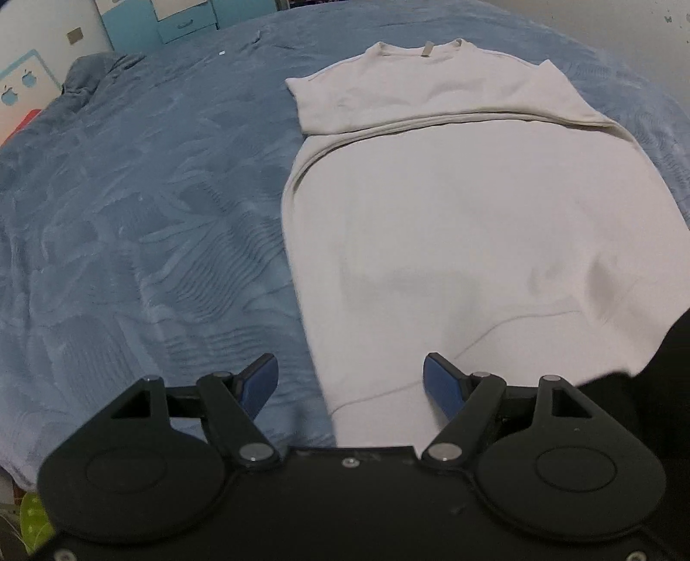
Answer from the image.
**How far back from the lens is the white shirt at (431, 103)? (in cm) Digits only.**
31.9

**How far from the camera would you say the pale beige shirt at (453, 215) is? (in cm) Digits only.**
23.2

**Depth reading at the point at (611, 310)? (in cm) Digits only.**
17.4

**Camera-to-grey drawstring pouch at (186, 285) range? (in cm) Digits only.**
Not in the image

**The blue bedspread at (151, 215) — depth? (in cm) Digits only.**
28.3

